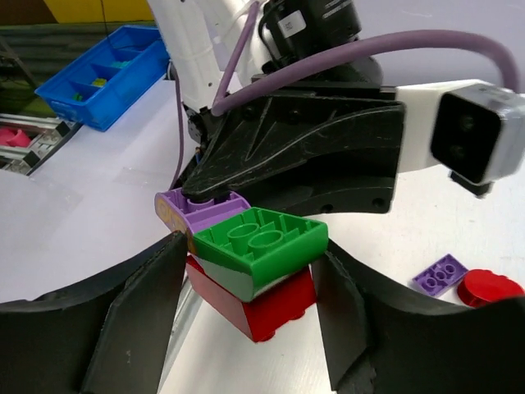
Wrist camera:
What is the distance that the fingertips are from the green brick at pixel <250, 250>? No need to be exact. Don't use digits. Four centimetres
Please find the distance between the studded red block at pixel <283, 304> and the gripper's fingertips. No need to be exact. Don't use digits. Four centimetres
